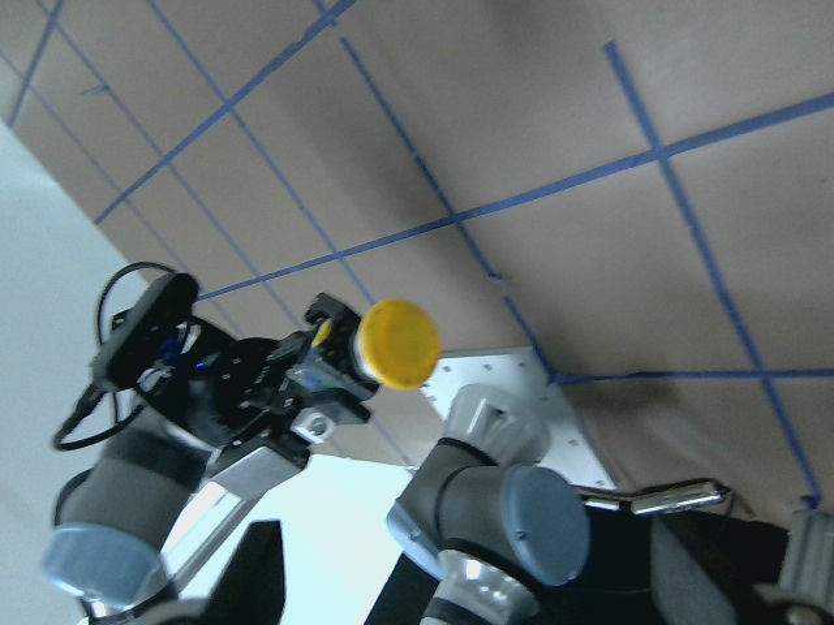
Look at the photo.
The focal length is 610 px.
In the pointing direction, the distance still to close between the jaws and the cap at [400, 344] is 19 centimeters.
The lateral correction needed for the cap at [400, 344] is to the left.
